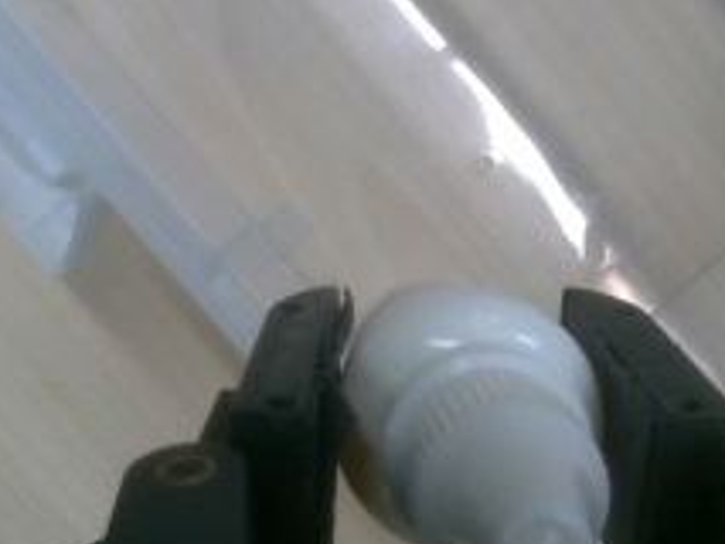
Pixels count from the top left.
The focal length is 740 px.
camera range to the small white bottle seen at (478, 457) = 72 millimeters
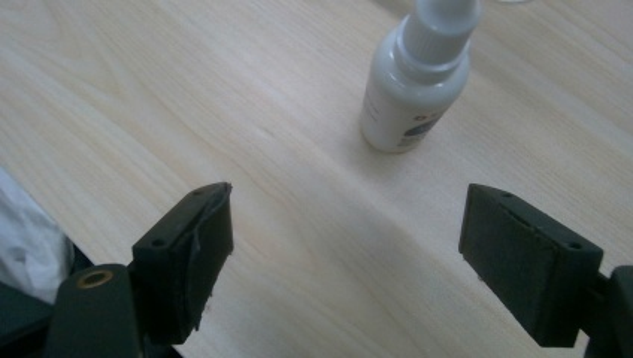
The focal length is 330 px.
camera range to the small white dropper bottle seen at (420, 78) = 92 millimeters
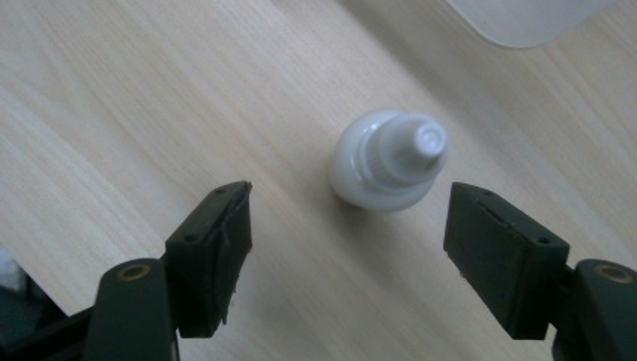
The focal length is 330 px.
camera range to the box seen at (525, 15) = 152 millimeters
